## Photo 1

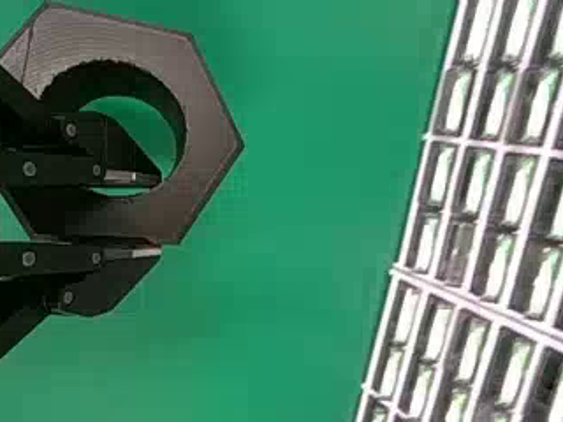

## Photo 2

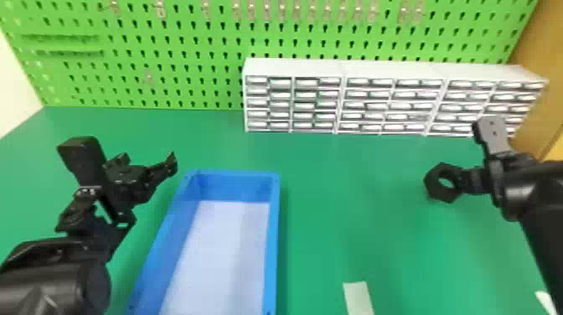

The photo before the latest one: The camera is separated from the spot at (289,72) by 12.3in.
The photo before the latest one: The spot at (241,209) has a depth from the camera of 12.4in.
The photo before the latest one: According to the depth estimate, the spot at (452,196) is 16.0in from the camera.
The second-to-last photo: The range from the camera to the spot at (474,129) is 15.4in.
